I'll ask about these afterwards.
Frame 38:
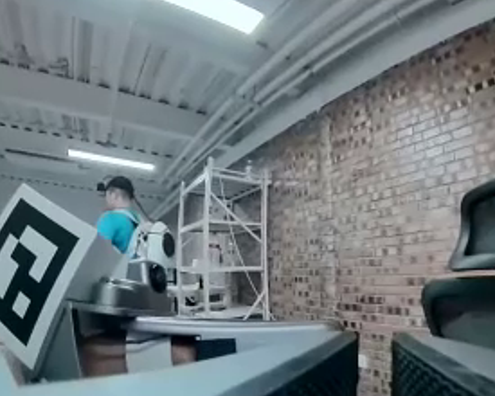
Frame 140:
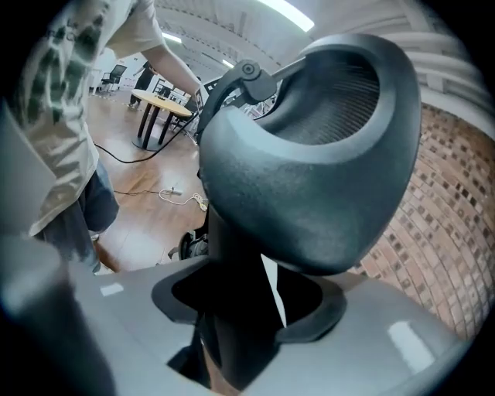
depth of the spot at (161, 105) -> 1.10 meters
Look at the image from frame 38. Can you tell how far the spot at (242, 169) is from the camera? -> 3.62 meters
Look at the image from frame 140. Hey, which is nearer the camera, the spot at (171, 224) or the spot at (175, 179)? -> The spot at (171, 224)
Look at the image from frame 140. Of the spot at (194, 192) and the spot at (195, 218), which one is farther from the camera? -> The spot at (194, 192)
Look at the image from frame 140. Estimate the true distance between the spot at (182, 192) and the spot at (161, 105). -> 1.28 meters
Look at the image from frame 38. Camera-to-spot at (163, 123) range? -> 3.68 meters
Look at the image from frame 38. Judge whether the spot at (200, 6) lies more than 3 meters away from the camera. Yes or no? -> No
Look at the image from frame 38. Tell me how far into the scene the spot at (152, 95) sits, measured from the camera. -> 3.54 meters
